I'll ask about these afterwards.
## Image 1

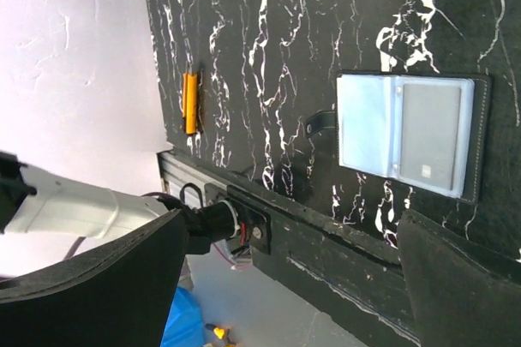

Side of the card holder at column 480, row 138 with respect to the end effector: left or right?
Right.
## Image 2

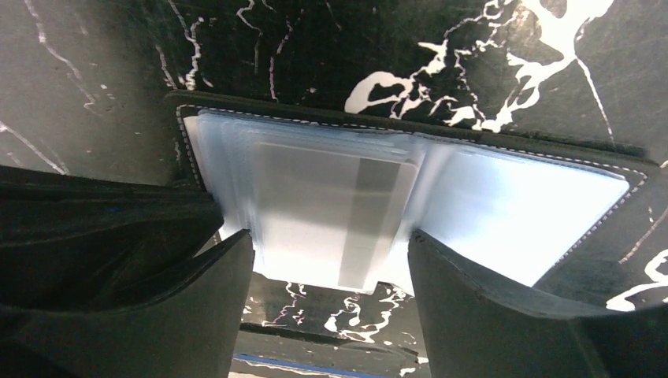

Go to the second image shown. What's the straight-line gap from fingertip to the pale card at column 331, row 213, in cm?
1.7 centimetres.
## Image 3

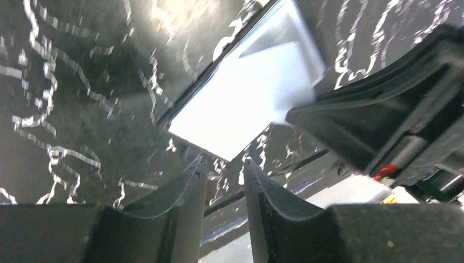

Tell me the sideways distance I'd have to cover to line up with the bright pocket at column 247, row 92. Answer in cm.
Right 2.0 centimetres.
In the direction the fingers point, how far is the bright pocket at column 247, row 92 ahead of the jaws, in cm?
8.9 centimetres.
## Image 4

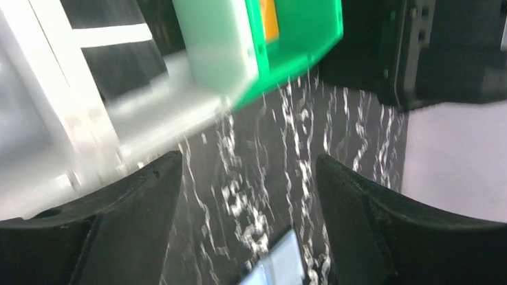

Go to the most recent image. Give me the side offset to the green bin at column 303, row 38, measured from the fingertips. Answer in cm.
Right 5.7 centimetres.
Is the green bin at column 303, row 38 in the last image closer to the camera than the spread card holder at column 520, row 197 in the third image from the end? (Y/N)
N.
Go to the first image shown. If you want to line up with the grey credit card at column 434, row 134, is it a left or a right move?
Right.
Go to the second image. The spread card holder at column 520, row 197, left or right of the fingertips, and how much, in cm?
Right 6.8 centimetres.
